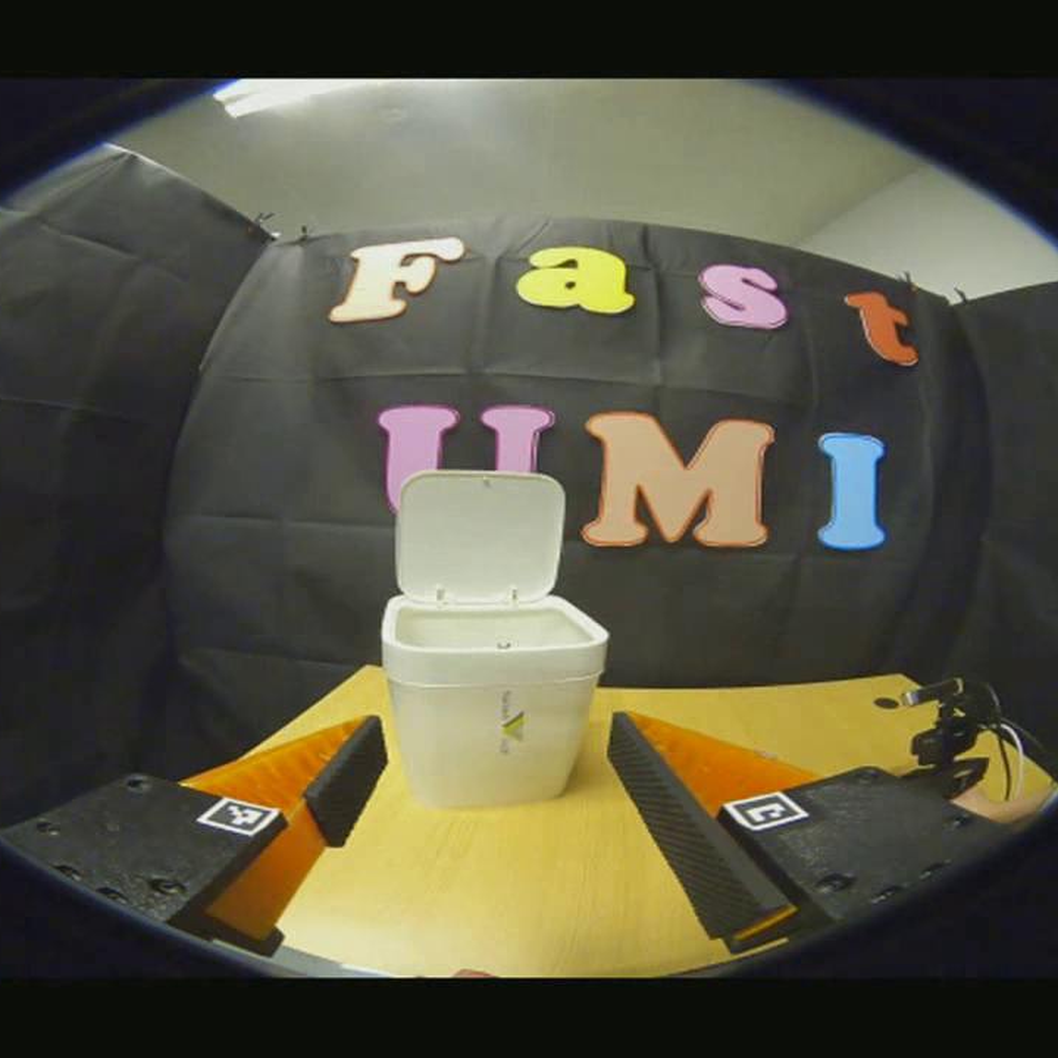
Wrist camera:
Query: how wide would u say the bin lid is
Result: about 19cm
